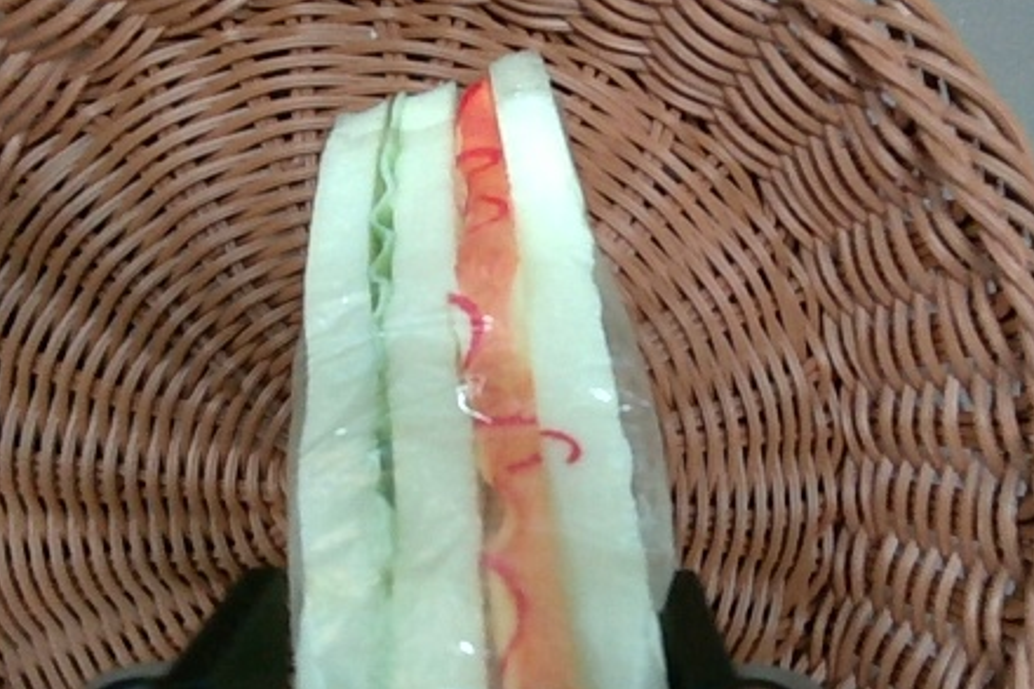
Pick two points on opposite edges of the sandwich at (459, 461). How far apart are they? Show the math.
Real span ≈ 5.6 cm
Endpoints: (296, 463), (662, 459)
Apparent span = √((662 - 296)² + (463 - 459)²) = 366 px
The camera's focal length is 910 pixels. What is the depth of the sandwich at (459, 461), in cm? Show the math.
Depth = focal length · real span / apparent span = 910 · 5.6 / 366 = 13.9 cm
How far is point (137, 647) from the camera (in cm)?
21.8
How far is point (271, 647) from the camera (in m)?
0.149
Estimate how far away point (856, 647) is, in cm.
21.4
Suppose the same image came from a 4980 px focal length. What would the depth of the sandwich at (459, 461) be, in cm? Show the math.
Depth = focal length · real span / apparent span = 4980 · 5.6 / 366 = 76.2 cm
